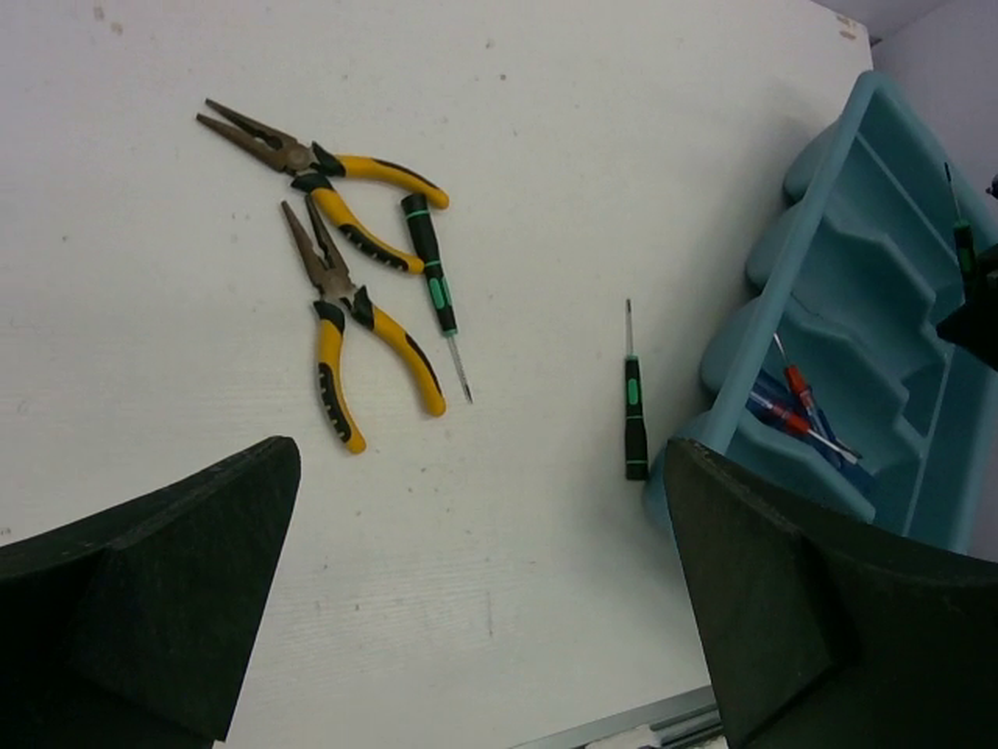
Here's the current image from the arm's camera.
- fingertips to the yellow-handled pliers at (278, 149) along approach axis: 10.8 inches.
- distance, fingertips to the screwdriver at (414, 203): 11.7 inches.
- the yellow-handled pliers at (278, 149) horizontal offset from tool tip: Left by 5.3 inches.
